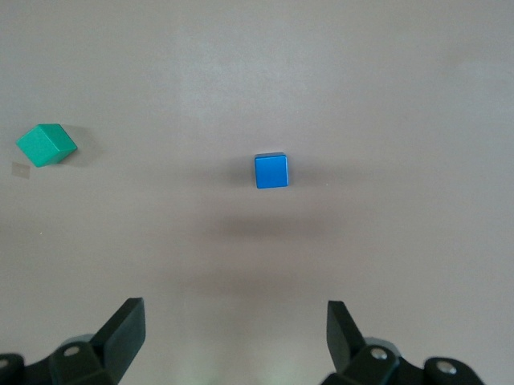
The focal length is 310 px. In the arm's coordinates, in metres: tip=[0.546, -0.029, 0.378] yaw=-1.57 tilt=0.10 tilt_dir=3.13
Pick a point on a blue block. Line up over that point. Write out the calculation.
Blue block: pixel (271, 176)
Going straight down, the gripper lands at: (250, 181)
Gap right in the image ≈ 0.034 m
Gap up in the image ≈ 0.016 m
Image right, in the arm's axes = (cos(yaw), sin(yaw)) = (cos(-1.57), sin(-1.57)) = (0.001, -1.000)
Image up, in the arm's axes = (-sin(yaw), cos(yaw)) = (1.000, 0.001)
Move = gap right × image right + gap up × image up = 0.034 × (0.001, -1.000) + 0.016 × (1.000, 0.001) = (0.016, -0.034) m
Target = tip + move = (0.546, -0.029) + (0.016, -0.034) = (0.562, -0.063) m
Distance to move = √(0.016² + (-0.034)²) = 0.038 m
Lined up to begin with (within 0.02 m)? 0.038 ≥ 0.02, so no
